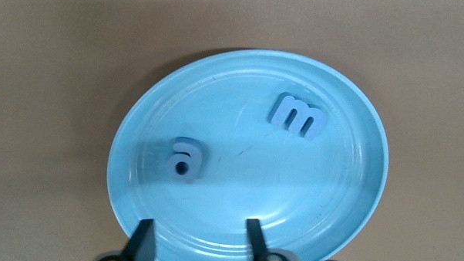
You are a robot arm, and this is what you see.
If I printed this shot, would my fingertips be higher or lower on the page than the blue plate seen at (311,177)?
lower

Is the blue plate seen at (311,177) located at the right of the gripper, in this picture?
yes

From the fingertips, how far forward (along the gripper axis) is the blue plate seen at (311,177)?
about 2.8 inches

